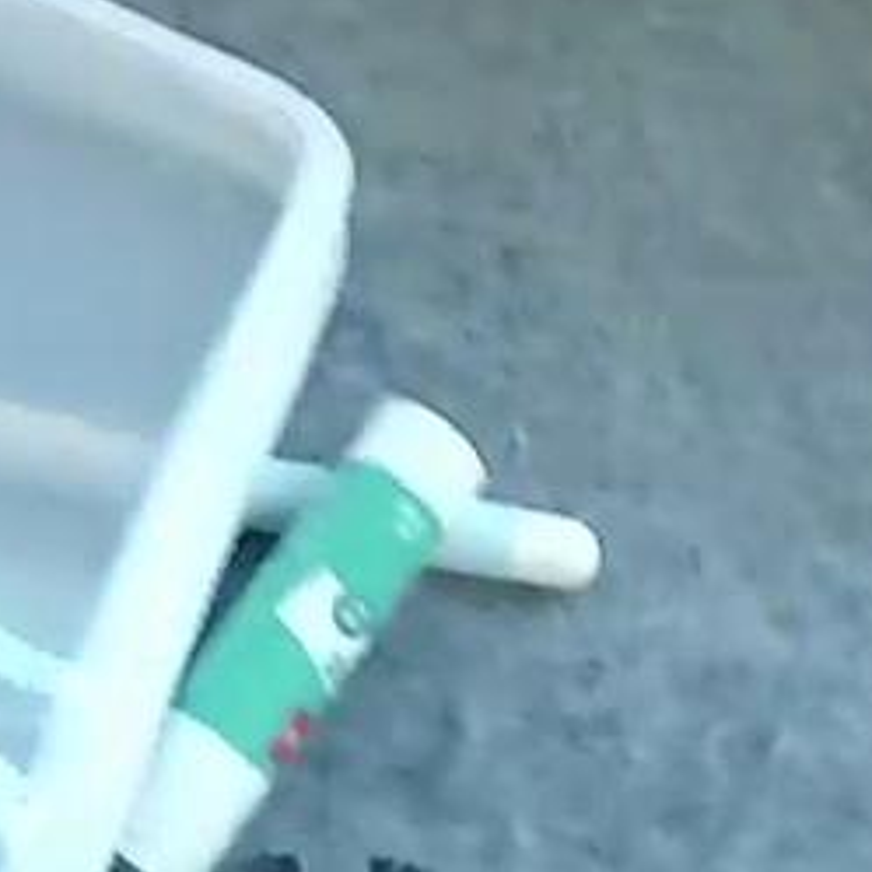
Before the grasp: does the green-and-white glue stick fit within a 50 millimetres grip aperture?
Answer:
yep
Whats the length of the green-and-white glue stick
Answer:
83 millimetres
